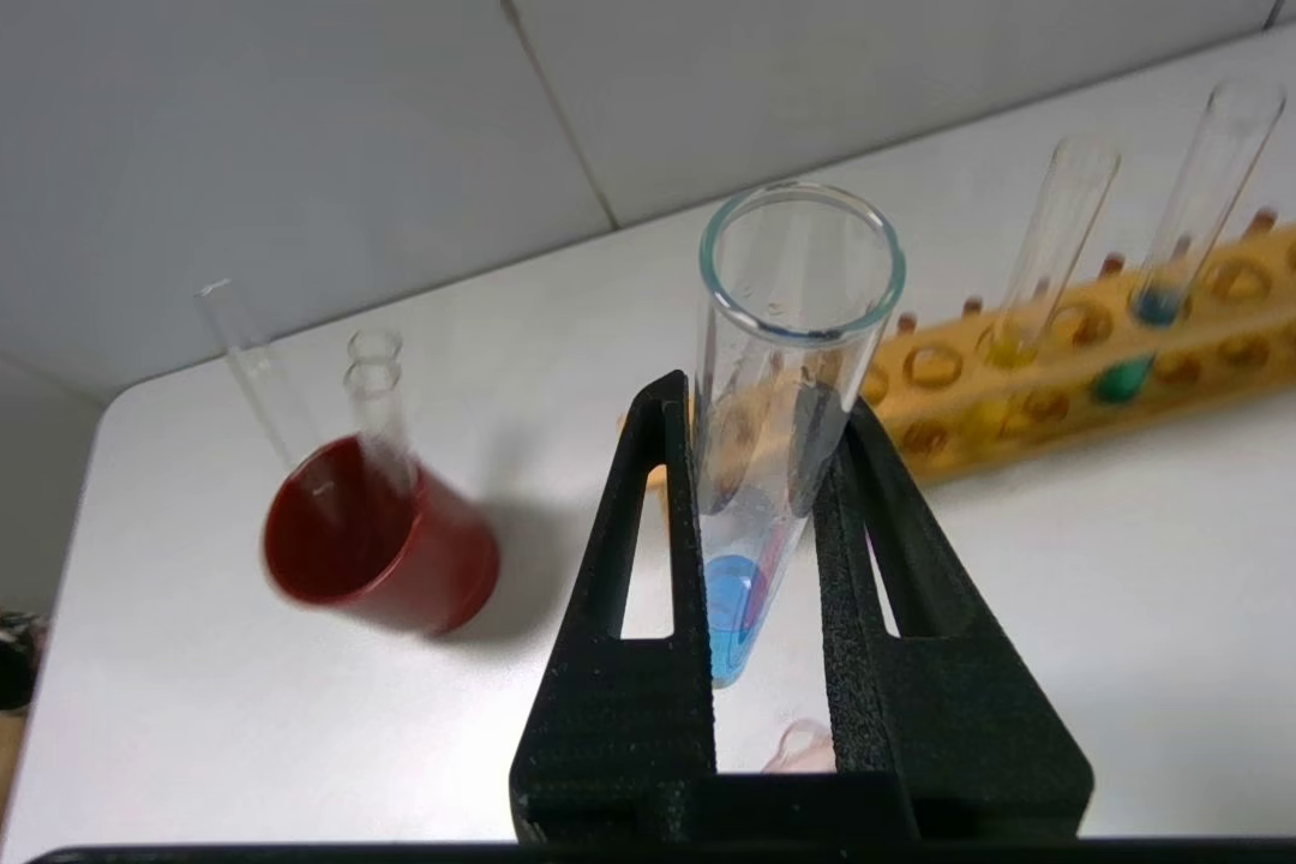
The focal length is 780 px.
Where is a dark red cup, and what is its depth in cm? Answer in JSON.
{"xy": [348, 526], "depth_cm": 38.6}
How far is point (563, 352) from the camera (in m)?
0.476
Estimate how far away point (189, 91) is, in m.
0.374
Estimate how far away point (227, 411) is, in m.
0.525
